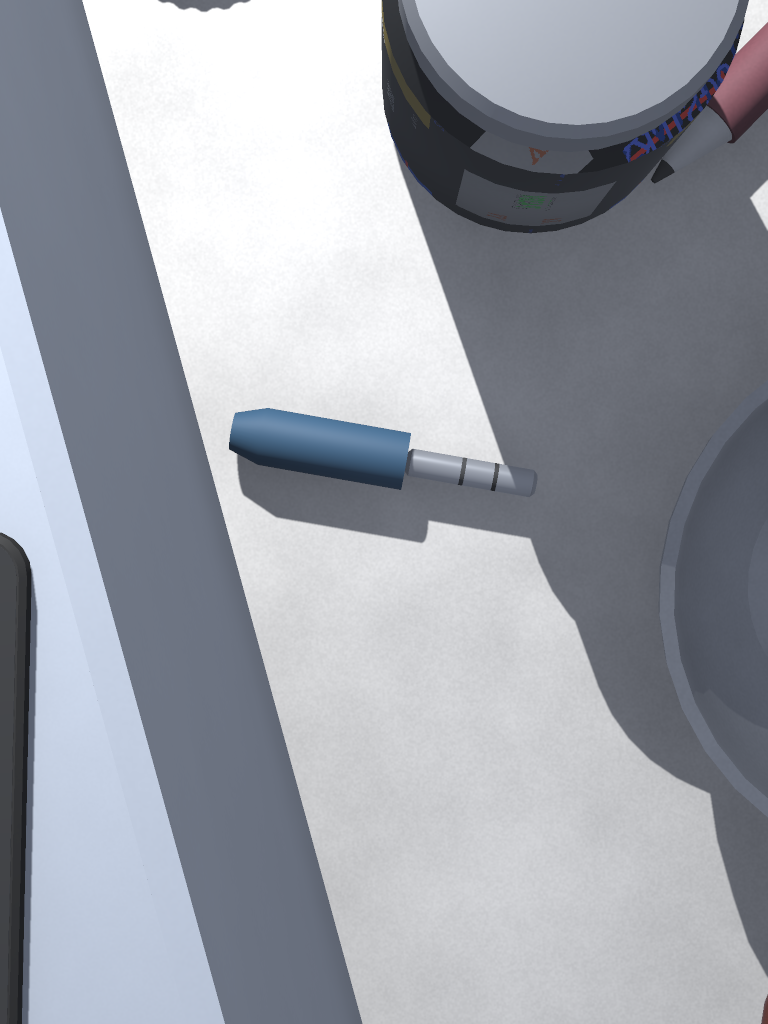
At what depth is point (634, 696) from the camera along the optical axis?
0.38 metres

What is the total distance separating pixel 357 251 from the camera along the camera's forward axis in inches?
14.87

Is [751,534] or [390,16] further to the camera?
[751,534]

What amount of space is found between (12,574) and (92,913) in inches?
3.19

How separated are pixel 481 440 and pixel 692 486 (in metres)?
0.06

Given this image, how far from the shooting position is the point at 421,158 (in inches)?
13.53

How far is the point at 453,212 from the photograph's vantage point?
1.238ft

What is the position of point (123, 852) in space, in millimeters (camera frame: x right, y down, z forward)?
(-60, 79, 377)

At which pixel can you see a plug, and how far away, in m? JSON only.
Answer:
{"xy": [361, 453], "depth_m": 0.365}

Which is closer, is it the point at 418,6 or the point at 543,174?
the point at 418,6

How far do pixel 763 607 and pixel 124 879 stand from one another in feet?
0.53

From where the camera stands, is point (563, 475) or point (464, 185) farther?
point (563, 475)

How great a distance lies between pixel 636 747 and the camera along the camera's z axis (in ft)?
1.25

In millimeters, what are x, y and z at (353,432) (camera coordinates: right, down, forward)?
(-7, -18, 367)

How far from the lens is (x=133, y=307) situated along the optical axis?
1.039ft

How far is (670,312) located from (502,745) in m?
0.11

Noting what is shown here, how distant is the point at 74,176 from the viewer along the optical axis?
0.28m

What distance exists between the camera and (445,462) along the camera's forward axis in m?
0.37
